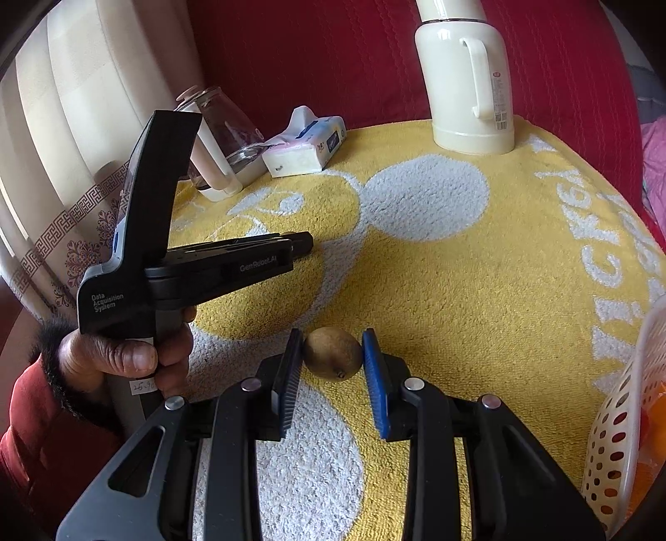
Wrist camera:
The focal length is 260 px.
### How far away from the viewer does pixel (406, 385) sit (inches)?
Depth: 2.9 in.

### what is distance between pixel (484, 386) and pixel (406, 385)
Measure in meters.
Estimated: 0.068 m.

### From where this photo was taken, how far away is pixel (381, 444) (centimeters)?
10.5 cm.

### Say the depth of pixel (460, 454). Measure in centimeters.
9.3 cm.

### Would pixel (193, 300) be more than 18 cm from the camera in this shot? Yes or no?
no

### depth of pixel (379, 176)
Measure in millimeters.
It's roughly 277 mm from the lens.

